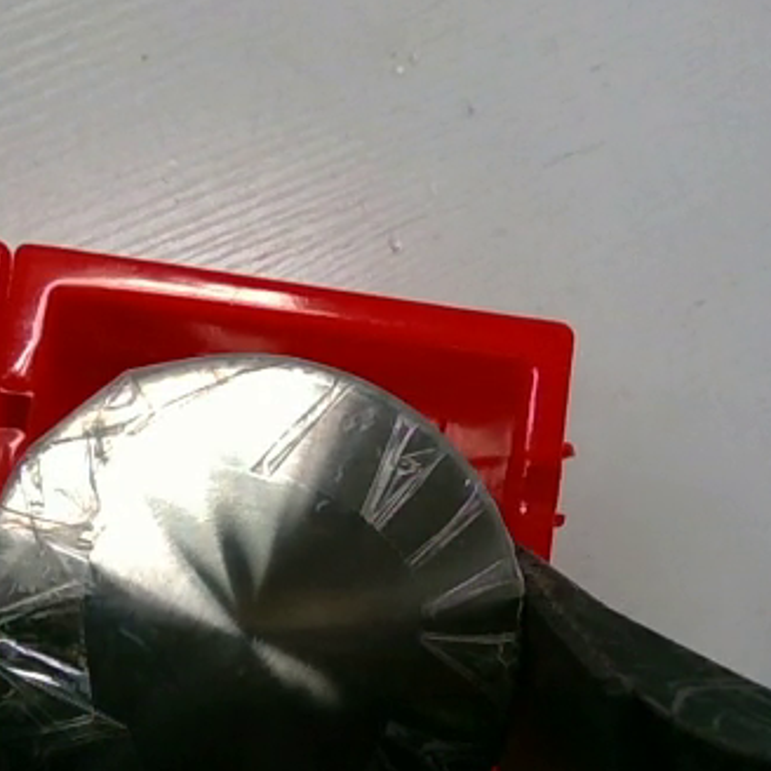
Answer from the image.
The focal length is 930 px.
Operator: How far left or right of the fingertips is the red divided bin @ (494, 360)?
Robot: 4.9 cm to the right
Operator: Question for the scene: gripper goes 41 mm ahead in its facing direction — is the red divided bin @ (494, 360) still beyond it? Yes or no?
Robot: Yes
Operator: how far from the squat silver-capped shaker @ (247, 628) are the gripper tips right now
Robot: ~4.4 cm
